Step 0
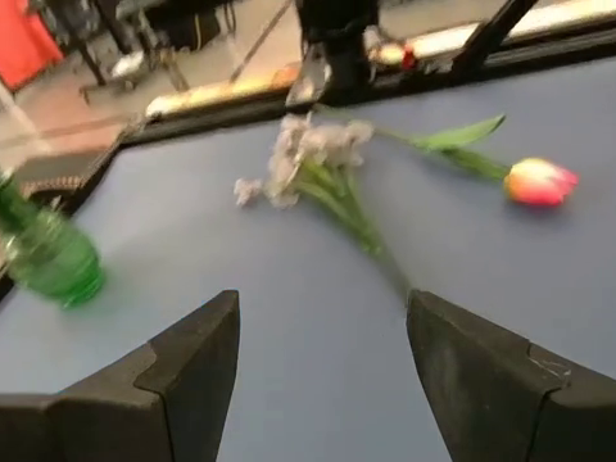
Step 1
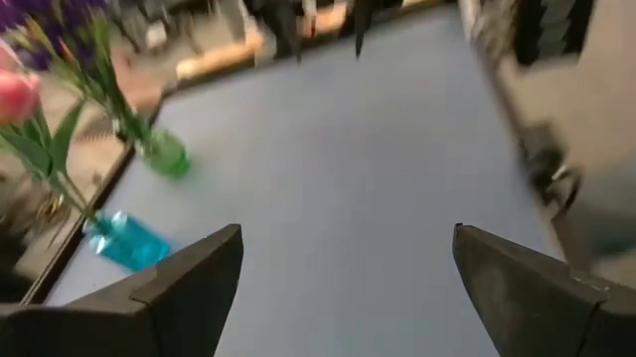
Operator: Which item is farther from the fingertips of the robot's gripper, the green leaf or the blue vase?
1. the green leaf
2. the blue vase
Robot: 2. the blue vase
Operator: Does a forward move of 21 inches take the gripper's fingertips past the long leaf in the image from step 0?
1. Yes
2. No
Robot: 1. Yes
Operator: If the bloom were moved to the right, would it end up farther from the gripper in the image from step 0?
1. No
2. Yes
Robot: 2. Yes
